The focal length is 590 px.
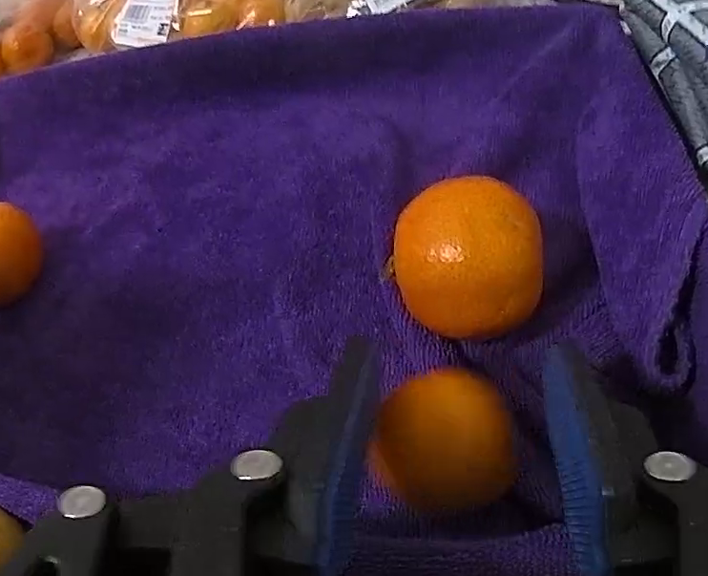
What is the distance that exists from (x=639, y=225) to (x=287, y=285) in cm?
10.7

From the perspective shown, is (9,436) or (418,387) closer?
(418,387)

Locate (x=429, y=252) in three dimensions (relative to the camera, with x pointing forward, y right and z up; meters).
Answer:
(0.140, 0.018, 0.008)

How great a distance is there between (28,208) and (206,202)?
0.101 m

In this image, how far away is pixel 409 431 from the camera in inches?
4.45

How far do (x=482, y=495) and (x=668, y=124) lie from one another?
12.1cm

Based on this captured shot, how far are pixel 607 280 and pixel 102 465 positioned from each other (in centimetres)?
15.5

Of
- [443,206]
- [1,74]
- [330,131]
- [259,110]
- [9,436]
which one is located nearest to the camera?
[443,206]

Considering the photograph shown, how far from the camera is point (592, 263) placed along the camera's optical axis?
6.41 inches

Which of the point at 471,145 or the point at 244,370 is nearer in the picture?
the point at 244,370

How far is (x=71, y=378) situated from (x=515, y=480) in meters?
0.142

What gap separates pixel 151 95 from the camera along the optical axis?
26.1 centimetres

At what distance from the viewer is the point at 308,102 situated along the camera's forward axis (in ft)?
0.806

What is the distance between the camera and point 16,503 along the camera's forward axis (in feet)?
0.385

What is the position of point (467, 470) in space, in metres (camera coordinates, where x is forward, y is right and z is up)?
(0.111, 0.021, -0.037)

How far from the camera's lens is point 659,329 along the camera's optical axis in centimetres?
12.2

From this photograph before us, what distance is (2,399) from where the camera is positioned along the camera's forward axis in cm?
18.0

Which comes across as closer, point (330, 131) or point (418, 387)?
point (418, 387)

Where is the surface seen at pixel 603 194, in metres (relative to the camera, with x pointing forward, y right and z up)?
(0.164, 0.075, 0.027)

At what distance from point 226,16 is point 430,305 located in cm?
22.8

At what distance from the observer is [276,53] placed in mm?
242

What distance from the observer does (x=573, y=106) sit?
0.639 ft

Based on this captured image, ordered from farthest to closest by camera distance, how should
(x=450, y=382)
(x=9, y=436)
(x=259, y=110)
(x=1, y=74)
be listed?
(x=1, y=74) → (x=259, y=110) → (x=9, y=436) → (x=450, y=382)
